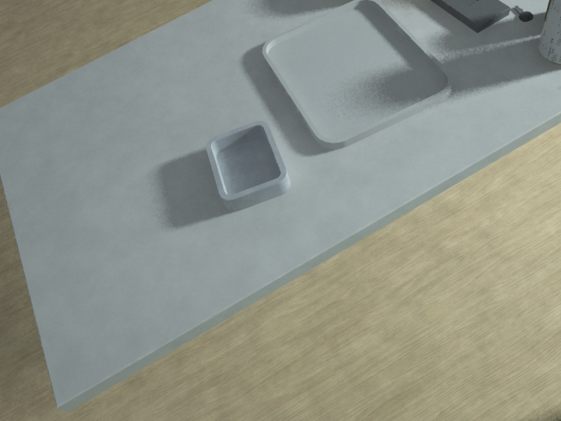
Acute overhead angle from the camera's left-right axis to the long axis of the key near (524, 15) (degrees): 73°
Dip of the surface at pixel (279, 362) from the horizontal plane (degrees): 0°
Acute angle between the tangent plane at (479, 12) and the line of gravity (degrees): 90°
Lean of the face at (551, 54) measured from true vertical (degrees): 0°
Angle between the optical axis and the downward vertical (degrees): 33°
